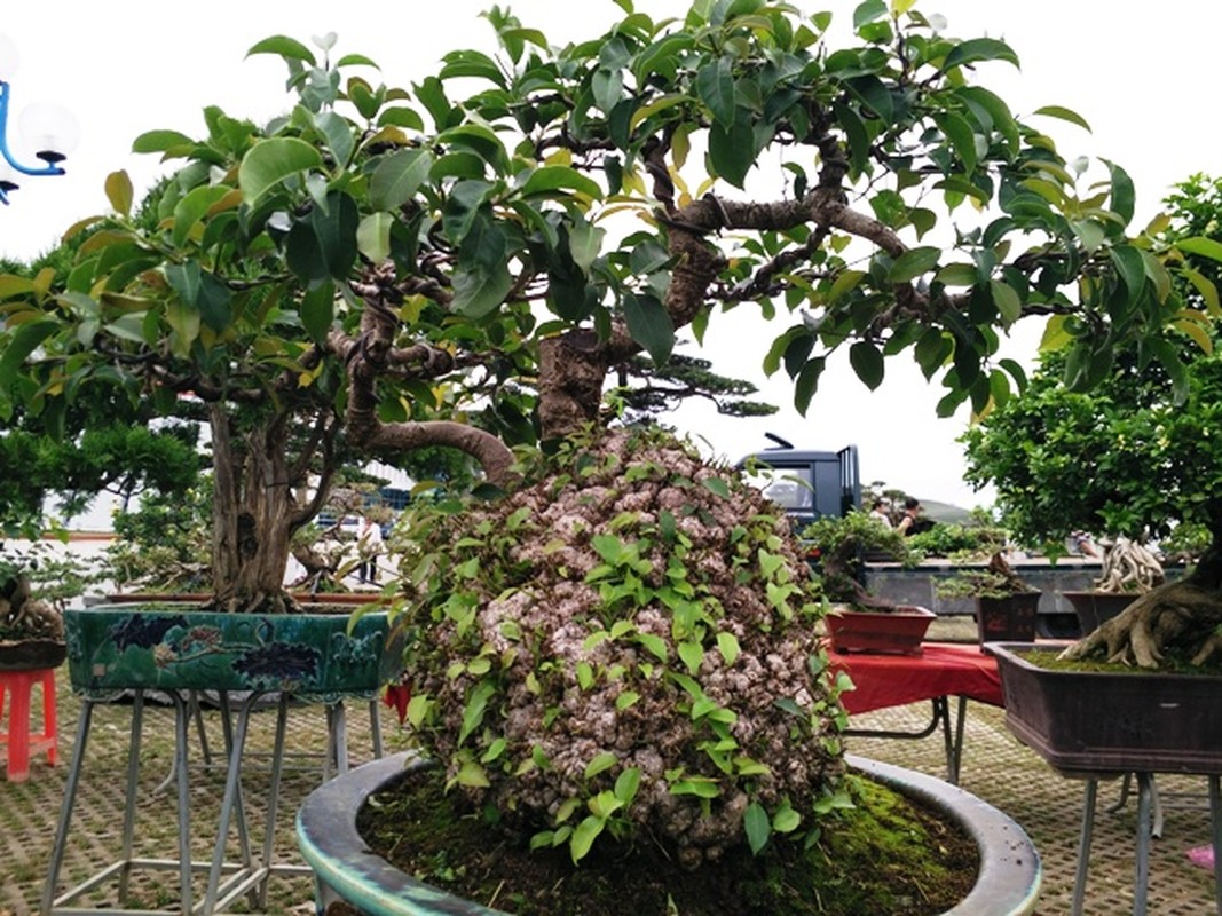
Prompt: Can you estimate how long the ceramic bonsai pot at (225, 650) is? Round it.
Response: About 0.7m.

